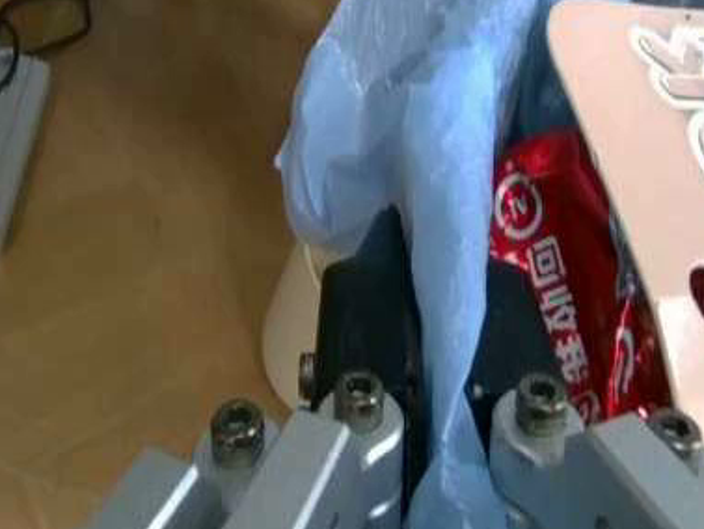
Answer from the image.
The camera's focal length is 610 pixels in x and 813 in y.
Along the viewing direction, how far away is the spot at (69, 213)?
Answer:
About 92.2cm from the camera.
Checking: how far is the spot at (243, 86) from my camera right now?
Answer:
About 118.8cm.
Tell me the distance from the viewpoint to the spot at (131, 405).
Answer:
About 85.3cm.
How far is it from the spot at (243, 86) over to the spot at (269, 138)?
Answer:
approx 10.1cm
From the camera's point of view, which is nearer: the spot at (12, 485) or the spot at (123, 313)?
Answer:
The spot at (12, 485), by the look of it.
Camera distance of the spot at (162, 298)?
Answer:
93.6cm or so.
